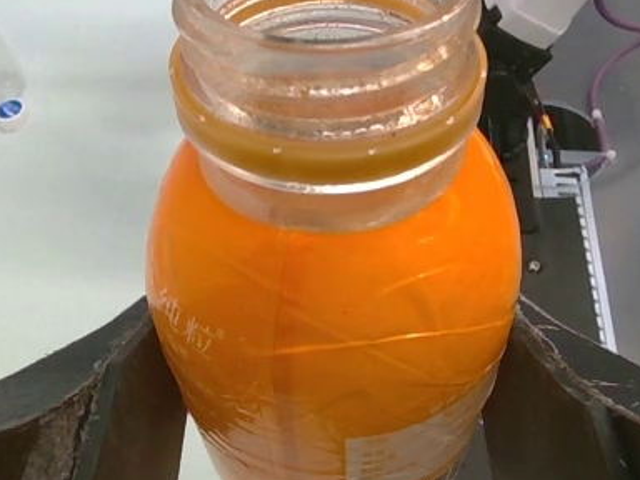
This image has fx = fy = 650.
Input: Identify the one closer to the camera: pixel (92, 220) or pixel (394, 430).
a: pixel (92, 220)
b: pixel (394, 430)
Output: b
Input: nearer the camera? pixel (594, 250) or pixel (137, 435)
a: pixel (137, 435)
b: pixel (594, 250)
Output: a
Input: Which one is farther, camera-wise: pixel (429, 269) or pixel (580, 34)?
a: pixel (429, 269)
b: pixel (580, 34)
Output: b
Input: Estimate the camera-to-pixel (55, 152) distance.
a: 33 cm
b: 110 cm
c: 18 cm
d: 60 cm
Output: d
